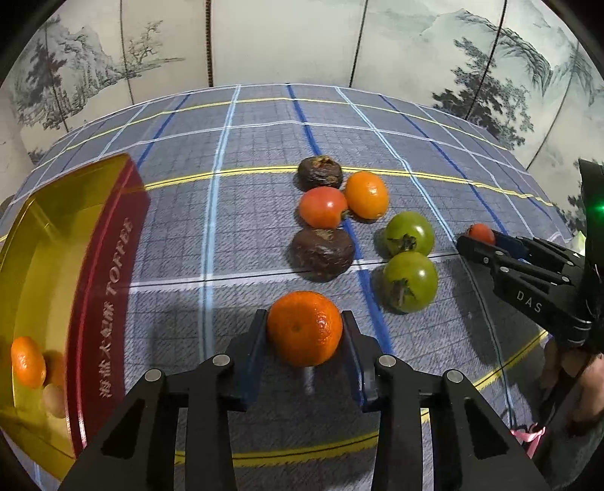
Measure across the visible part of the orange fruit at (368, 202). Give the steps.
Real size ≈ 4.0 cm
Endpoints: (358, 172), (375, 221)
Apparent size = sqrt((375 - 358)^2 + (221 - 172)^2) = 52 px
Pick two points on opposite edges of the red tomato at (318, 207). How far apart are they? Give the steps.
Real size ≈ 3.4 cm
Endpoints: (298, 206), (347, 209)
Apparent size = sqrt((347 - 298)^2 + (209 - 206)^2) = 49 px
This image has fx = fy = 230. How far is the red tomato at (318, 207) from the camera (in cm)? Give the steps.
Depth = focal length * real size / apparent size = 230 * 3.4 / 49 = 16.0 cm
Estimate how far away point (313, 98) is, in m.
0.34
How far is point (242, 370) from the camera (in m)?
0.07
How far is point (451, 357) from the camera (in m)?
0.12
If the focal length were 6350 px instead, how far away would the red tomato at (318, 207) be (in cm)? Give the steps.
Depth = focal length * real size / apparent size = 6350 * 3.4 / 49 = 440.6 cm
